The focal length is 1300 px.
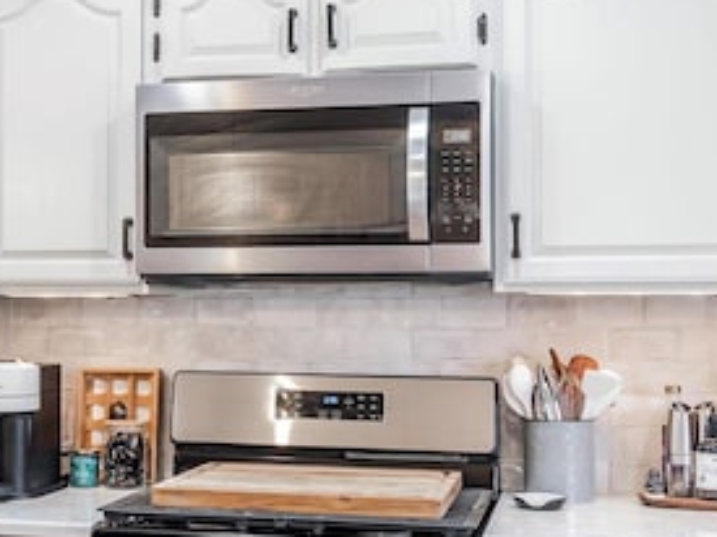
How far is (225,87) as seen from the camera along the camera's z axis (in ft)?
9.51

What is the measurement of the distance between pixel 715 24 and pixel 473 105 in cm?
52

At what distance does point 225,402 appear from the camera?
124 inches

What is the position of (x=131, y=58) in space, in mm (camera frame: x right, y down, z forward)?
(-527, -487, 3030)

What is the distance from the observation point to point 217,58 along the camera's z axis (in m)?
3.00

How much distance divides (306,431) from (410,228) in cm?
60

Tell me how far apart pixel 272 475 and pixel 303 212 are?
60 centimetres

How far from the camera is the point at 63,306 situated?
336 centimetres

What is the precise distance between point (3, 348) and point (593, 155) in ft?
5.14

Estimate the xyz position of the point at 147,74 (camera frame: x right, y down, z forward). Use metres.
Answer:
(-0.49, -0.45, 3.02)

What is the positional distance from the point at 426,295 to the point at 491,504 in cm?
59

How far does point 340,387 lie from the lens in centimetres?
311

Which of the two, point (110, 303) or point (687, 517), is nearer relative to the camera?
point (687, 517)

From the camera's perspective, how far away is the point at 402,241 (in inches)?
111

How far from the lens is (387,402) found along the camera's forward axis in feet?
10.1

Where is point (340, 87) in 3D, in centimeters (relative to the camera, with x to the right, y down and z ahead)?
(-4, -39, 288)

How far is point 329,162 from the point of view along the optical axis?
113 inches

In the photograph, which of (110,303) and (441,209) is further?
(110,303)

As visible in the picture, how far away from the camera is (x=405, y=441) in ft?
10.0

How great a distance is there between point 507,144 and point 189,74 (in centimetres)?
74
